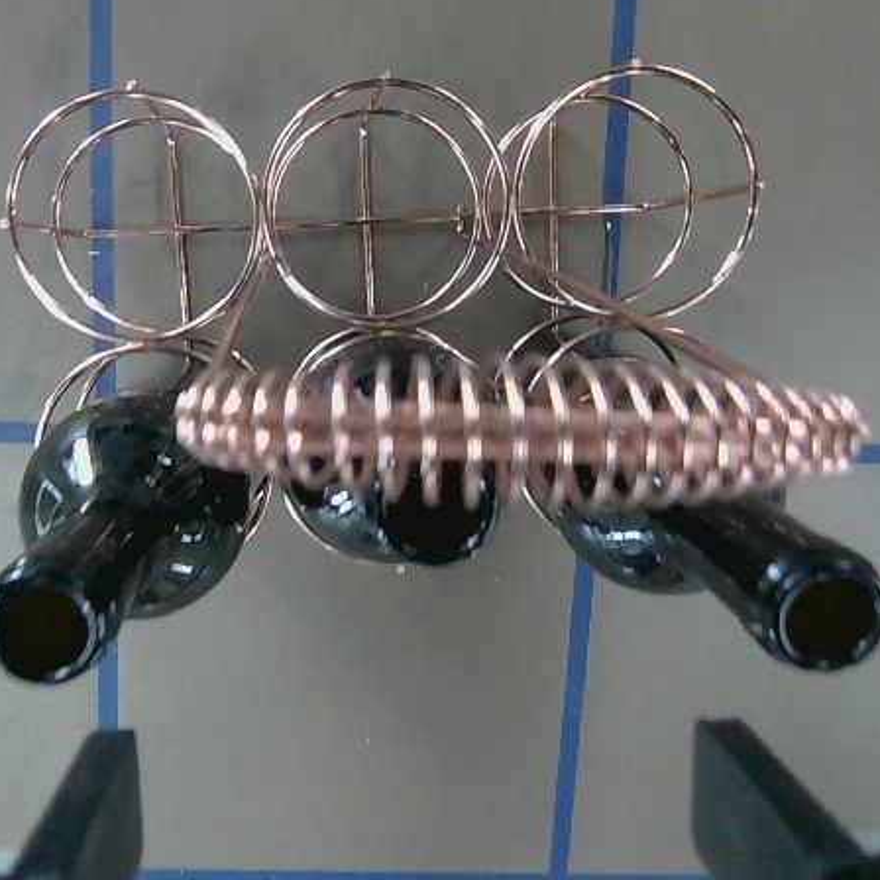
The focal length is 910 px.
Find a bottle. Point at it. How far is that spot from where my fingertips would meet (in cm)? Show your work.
Where the fingertips would meet: at (411, 744), depth ≈ 16.0 cm
Bottle: at (130, 527), depth ≈ 22.3 cm
Forward = object depth - fingertip depth = 22.3 - 16.0 = 6.3 cm
Right of the fingertips ≈ -6.5 cm
Down from the fingertips ≈ -2.9 cm
Total distance = √(forward² + right² + down²) = √(6.3² + (-6.5)² + (-2.9)²) = 9.5 cm
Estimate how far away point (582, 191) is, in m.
0.427
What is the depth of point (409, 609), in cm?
45.7
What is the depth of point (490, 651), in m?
0.462
